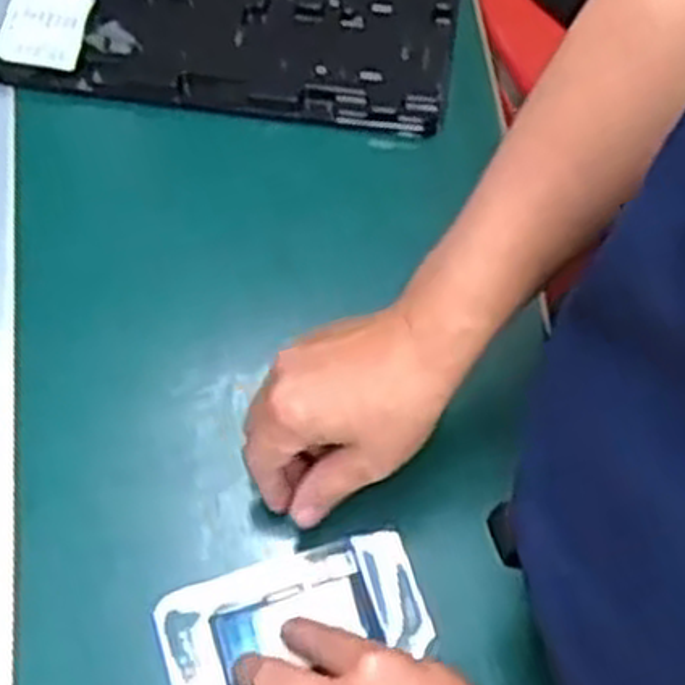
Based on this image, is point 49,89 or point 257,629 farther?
point 49,89

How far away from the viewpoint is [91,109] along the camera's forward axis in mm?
714

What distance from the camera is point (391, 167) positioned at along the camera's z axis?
2.303 feet

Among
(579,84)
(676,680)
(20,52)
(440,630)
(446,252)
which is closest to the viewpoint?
(676,680)

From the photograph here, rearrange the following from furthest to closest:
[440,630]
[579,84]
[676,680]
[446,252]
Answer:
[440,630] > [446,252] > [579,84] > [676,680]

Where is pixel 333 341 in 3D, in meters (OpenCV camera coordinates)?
(-0.004, 0.000, 0.540)

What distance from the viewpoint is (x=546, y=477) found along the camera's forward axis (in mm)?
428

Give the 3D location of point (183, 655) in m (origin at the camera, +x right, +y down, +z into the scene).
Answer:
(-0.076, 0.150, 0.565)

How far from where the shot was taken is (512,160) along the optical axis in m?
0.486

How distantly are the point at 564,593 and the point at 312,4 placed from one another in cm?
44.6

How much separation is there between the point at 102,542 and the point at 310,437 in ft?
0.461

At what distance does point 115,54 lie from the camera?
2.344ft

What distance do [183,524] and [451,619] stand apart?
0.476 feet

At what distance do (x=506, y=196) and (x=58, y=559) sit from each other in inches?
11.68

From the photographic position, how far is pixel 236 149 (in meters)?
0.710

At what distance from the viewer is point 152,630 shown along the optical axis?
585 millimetres

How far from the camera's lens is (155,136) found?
0.713 metres

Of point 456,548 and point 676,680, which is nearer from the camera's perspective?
point 676,680

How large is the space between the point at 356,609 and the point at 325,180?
0.265m

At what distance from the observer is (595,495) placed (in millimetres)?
382

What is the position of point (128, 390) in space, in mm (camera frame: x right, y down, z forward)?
(-118, 26, 643)

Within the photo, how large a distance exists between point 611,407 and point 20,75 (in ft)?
1.600

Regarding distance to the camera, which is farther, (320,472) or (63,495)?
(63,495)
